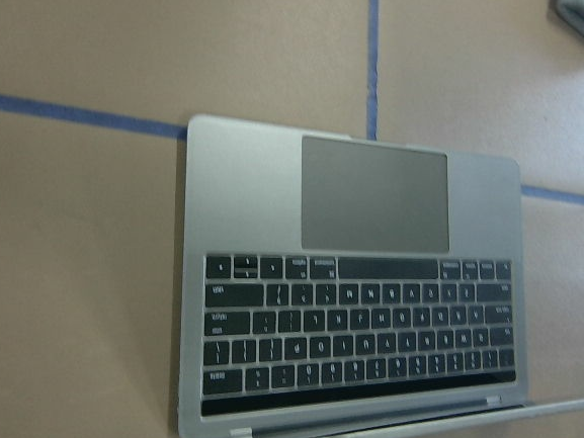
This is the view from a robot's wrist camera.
As far as I can tell, pixel (37, 381) is 277 millimetres from the camera.
From where the picture was taken, pixel (339, 292) is about 352 millimetres away.
The z-distance from the camera to pixel (295, 40) is 368 millimetres.
